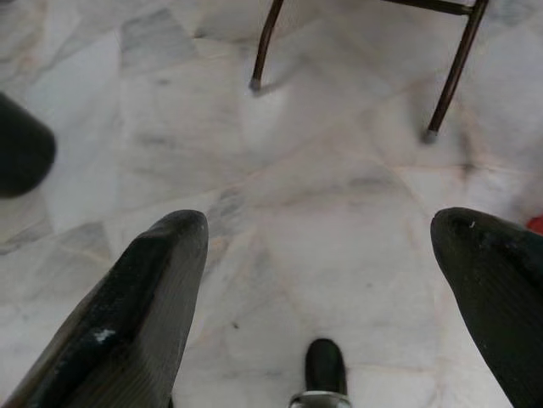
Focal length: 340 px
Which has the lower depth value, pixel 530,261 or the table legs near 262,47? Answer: Closer: pixel 530,261
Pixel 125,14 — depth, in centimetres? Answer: That's 99.1 cm.
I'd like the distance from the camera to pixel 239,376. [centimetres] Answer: Depth: 66.2 cm.
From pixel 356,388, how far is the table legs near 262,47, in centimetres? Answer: They're about 74.0 cm apart.
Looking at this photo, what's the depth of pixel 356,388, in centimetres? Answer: Close to 61.9 cm.
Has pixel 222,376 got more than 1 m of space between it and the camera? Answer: no
